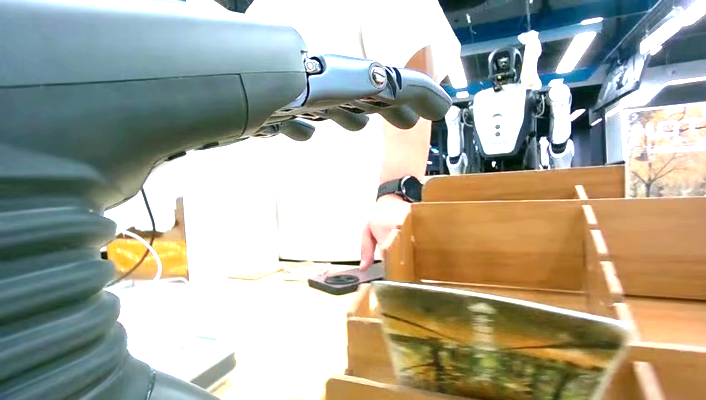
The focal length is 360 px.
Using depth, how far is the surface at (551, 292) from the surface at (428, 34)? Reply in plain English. A string stretched from the surface at (551, 292) to the surface at (428, 34) would measure 505 millimetres.
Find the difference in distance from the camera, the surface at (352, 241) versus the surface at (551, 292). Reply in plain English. Compared with the surface at (551, 292), the surface at (352, 241) is farther from the lens by 495 millimetres.
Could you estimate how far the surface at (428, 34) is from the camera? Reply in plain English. The surface at (428, 34) sits 582 millimetres from the camera.
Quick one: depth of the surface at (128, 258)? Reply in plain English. In this image, the depth of the surface at (128, 258) is roughly 605 millimetres.
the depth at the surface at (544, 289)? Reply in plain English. In camera coordinates, the surface at (544, 289) has a depth of 195 millimetres.
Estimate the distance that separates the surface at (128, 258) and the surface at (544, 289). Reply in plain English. From the surface at (128, 258) to the surface at (544, 289) it is 635 millimetres.
